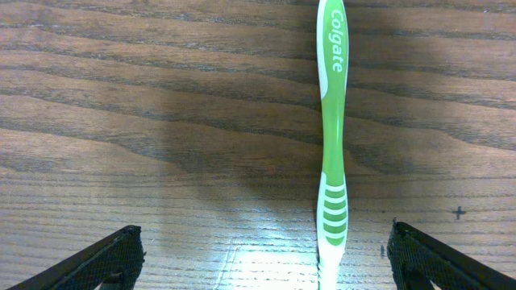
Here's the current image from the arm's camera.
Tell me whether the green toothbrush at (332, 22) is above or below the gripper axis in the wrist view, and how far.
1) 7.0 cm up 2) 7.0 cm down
1
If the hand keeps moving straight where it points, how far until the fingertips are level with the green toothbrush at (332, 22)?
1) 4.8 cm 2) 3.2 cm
1
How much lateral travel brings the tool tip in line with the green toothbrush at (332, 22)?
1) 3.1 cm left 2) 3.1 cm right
2
